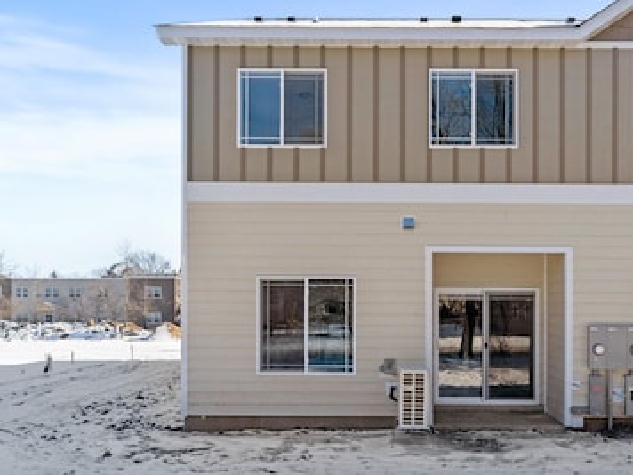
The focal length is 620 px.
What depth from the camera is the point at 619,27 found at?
9204mm

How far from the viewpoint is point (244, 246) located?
383 inches

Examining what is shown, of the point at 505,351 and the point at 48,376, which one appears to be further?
the point at 48,376

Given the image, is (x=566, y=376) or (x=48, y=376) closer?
(x=566, y=376)

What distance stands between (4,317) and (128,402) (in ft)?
106

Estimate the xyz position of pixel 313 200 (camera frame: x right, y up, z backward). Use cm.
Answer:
(-1, 57, -964)

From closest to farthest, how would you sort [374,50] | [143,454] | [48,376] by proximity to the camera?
[143,454] < [374,50] < [48,376]

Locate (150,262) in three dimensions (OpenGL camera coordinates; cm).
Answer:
(-1505, -239, -5930)

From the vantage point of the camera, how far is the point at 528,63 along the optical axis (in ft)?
30.8

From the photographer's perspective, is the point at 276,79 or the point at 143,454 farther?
the point at 276,79

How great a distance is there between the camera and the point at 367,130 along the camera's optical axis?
9637 millimetres

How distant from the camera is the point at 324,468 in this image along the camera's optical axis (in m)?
7.22

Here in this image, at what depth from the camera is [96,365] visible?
18064mm

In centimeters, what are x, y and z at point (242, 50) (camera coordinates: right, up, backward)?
(-110, 288, -996)

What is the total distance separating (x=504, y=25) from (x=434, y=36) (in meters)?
1.12

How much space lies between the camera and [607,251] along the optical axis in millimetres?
9058

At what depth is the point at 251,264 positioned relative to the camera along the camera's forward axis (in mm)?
9694

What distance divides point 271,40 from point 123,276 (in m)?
37.3

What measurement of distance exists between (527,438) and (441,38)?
6089mm

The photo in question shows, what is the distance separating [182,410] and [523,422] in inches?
209

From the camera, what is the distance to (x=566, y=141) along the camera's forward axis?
9.23 metres

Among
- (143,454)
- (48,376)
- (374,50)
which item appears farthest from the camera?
(48,376)

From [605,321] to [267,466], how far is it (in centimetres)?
547
